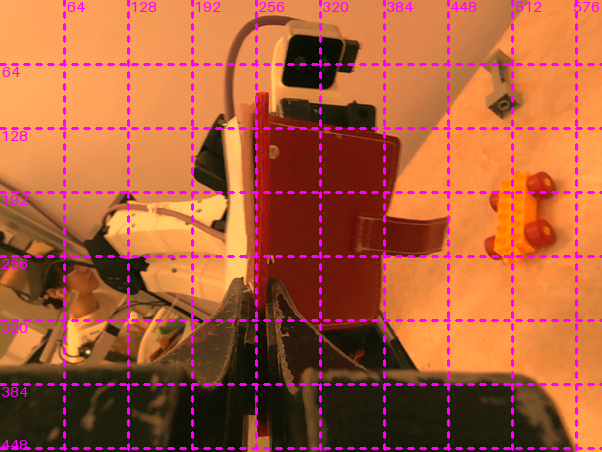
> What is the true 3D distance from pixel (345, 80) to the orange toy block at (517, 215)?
45.1 cm
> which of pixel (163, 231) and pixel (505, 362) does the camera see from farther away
pixel (163, 231)
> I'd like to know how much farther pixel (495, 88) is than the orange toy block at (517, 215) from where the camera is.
16.1 cm
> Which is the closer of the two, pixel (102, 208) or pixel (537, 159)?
pixel (537, 159)
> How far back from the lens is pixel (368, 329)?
56.9 cm
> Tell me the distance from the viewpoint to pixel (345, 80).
77.3 cm
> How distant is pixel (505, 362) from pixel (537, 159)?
24.8 cm
